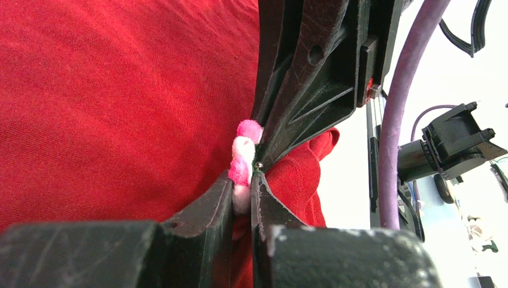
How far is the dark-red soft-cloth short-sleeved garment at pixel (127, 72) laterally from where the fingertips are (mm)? left 67 mm
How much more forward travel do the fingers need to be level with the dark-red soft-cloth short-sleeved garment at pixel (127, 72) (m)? 0.044 m
